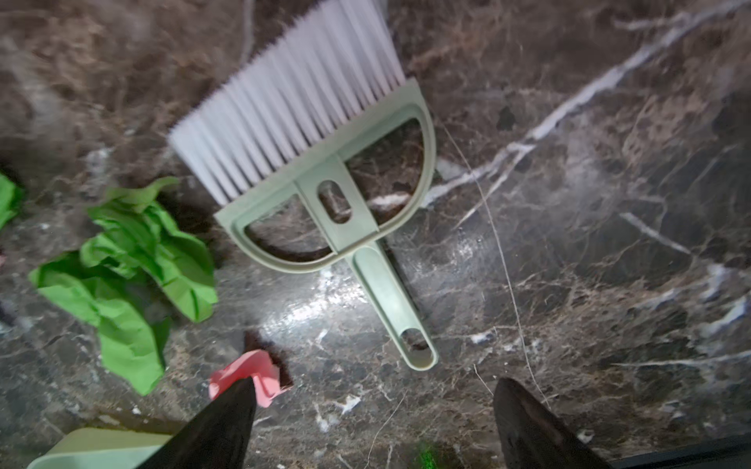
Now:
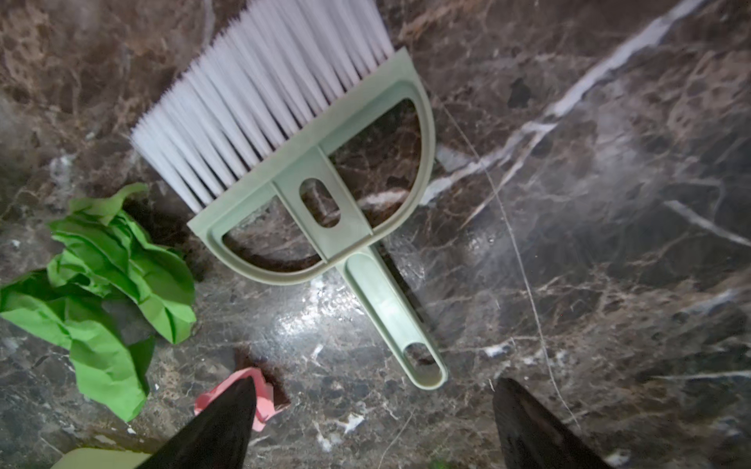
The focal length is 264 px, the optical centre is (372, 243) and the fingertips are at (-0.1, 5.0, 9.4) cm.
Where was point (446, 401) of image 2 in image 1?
[435, 384]
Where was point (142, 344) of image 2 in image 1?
[160, 325]
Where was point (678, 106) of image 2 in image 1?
[630, 137]
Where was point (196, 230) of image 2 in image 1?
[222, 220]
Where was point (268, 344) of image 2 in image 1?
[277, 328]
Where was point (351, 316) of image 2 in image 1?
[354, 304]
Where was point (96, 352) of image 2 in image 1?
[121, 328]
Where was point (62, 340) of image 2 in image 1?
[90, 317]
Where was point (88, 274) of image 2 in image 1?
[118, 256]
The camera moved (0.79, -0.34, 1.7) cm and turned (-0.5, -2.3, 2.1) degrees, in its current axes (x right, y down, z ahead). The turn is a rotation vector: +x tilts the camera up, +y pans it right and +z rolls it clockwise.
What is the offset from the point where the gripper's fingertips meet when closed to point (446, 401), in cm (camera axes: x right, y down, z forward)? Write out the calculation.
Match in image 1: (435, 384)
Lens distortion: small
With the camera's turn undone = (435, 384) rotated by (0.5, 2.3, -2.1) degrees = (451, 380)
Disparity in y = 380 - 401 = -21 px
Pixels from centre = 380 - 243 = 137 px
Depth = (focal length * move down - pixels from centre * move ahead) / disparity = (264 * (-0.34) - 137 * 1.7) / (-21) = (-89.76 - 232.9) / (-21) = -322.66 / (-21) = 15.4 cm
Right of the camera ≈ 4.3 cm
Down from the camera ≈ 8.7 cm
From the fingertips = (right, down, depth) - fingertips = (4.3, 8.7, 15.4) - (-0.1, 5.0, 9.4) = (4.4, 3.7, 6.0) cm
If I closed now, would that point be between the fingertips? no
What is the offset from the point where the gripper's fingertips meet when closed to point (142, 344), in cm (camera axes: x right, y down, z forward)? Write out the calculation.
Match in image 1: (160, 325)
Lens distortion: small
With the camera's turn undone = (160, 325) rotated by (0.5, 2.3, -2.1) degrees = (180, 327)
Disparity in x = 180 - 142 = 38 px
Pixels from centre = 180 - 372 = -192 px
Depth = (focal length * move right - pixels from centre * move ahead) / disparity = (264 * 0.79 - (-192) * 1.7) / 38 = (208.56 - (-326.4)) / 38 = 534.96 / 38 = 14.1 cm
Right of the camera ≈ -12.4 cm
Down from the camera ≈ 5.1 cm
From the fingertips = (right, down, depth) - fingertips = (-12.4, 5.1, 14.1) - (-0.1, 5.0, 9.4) = (-12.3, 0.1, 4.7) cm
If I closed now, would that point be between the fingertips? no
